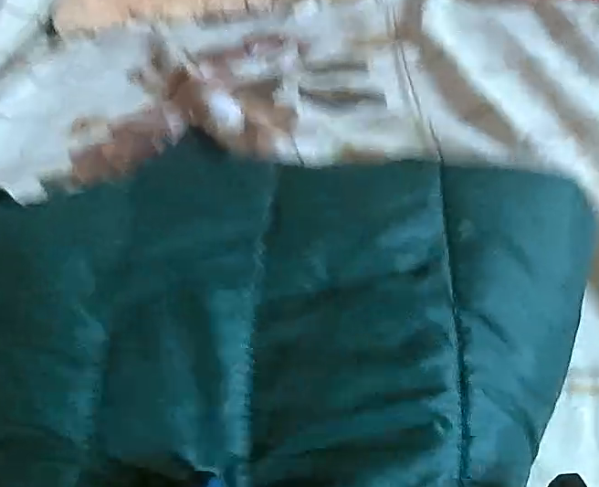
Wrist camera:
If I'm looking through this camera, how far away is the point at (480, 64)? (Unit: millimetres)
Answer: 382 mm.
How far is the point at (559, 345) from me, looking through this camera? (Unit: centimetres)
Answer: 15 cm.
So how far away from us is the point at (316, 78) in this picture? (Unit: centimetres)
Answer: 41 cm.
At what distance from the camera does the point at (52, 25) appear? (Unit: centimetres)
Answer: 88 cm.
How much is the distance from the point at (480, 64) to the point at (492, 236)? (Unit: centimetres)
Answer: 27 cm.
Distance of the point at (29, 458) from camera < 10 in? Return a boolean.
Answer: True
